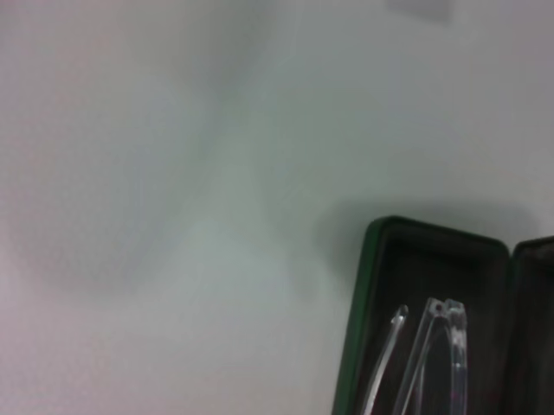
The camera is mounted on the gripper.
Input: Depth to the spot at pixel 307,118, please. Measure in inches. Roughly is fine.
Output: 10 in.
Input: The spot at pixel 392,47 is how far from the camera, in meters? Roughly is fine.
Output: 0.26 m.
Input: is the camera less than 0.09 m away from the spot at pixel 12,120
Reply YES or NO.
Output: NO.
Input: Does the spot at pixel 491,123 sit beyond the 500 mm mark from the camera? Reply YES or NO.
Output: NO.
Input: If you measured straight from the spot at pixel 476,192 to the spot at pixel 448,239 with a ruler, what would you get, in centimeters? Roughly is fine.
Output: 4 cm.
